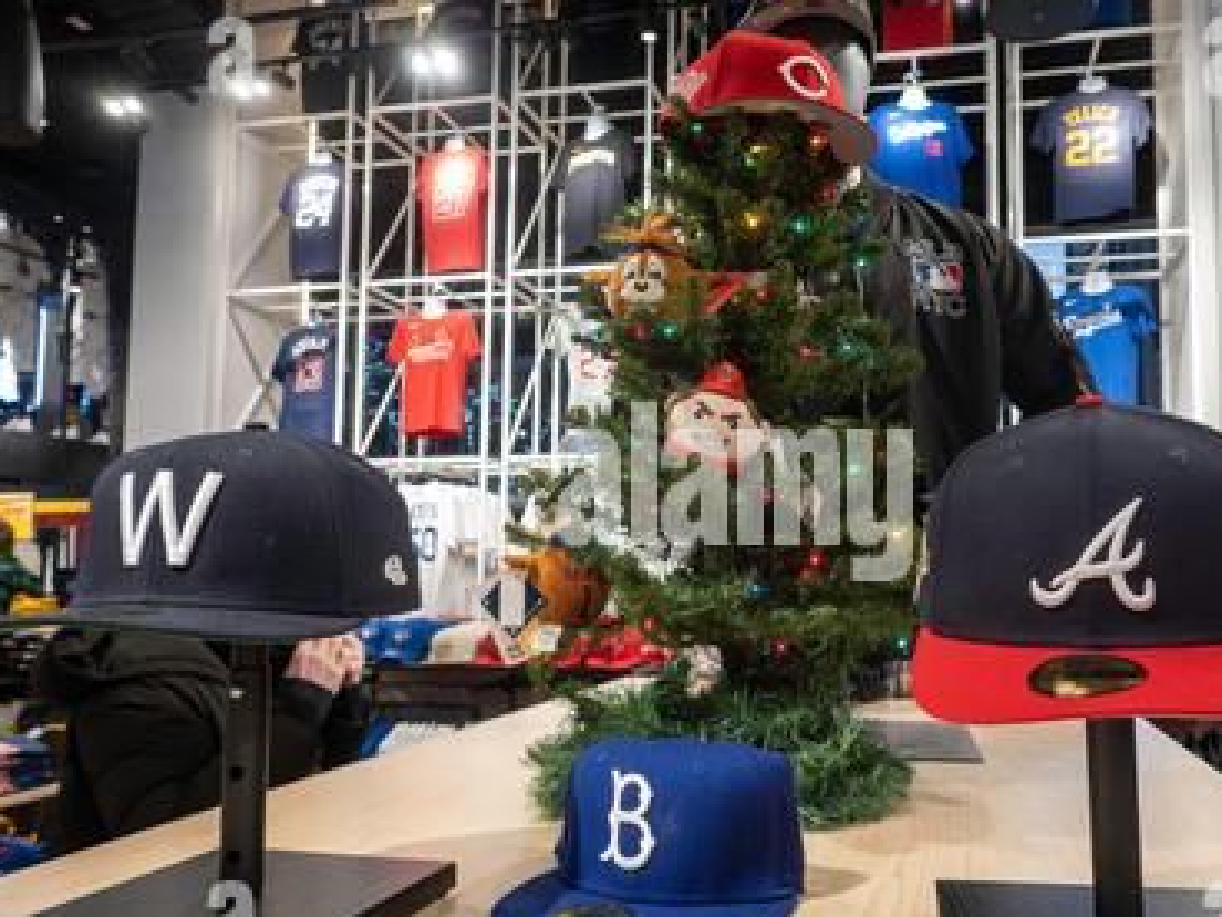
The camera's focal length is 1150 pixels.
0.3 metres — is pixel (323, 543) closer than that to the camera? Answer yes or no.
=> no
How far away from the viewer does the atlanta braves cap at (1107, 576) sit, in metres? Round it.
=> Roughly 0.59 metres from the viewpoint.
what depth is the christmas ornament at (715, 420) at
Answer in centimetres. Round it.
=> Depth: 96 centimetres.
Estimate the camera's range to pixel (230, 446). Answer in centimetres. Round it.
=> It's about 67 centimetres away.
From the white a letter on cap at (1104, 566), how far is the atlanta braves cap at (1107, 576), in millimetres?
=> I'd say 5 millimetres.
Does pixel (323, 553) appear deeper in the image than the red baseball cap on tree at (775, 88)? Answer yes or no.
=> no
